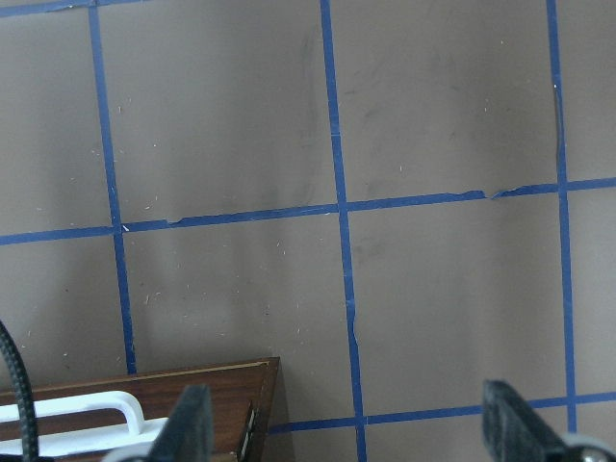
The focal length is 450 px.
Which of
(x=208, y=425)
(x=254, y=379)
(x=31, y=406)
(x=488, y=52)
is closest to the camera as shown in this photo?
(x=208, y=425)

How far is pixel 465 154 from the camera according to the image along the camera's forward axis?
0.478 meters

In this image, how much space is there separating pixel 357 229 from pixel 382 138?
10.1 cm

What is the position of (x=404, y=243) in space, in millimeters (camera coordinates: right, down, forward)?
(104, 12, 486)

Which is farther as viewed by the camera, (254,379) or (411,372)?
(411,372)

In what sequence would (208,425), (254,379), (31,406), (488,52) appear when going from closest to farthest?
(208,425) → (31,406) → (254,379) → (488,52)

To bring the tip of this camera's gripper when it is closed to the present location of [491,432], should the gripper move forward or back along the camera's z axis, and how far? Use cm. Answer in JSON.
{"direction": "back", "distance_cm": 2.2}

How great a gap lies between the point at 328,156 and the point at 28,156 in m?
0.321

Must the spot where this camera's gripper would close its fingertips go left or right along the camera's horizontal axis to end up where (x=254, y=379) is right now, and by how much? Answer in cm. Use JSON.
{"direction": "left", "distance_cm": 6.6}

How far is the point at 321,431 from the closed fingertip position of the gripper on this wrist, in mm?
380

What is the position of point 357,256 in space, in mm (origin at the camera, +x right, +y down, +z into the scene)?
(53, 26, 487)

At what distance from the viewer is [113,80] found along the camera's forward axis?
0.470m

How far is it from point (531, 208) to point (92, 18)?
0.507 meters

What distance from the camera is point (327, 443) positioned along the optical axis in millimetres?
503

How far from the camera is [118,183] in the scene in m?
0.479

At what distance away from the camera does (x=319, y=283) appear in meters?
0.489

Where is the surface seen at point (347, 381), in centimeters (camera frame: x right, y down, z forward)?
(4.3, 16.6, 49.8)

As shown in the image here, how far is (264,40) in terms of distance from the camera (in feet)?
1.534

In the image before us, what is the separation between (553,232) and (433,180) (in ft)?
0.472

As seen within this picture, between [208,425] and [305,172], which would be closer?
[208,425]

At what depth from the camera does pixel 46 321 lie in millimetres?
490

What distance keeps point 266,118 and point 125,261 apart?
0.711 feet

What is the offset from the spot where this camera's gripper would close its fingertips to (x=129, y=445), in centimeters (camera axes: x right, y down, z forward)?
(-15.8, 11.5, 20.1)

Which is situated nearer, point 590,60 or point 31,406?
point 31,406

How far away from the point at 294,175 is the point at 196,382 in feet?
0.777

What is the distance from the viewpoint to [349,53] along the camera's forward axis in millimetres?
469

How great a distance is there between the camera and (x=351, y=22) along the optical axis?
0.467 meters
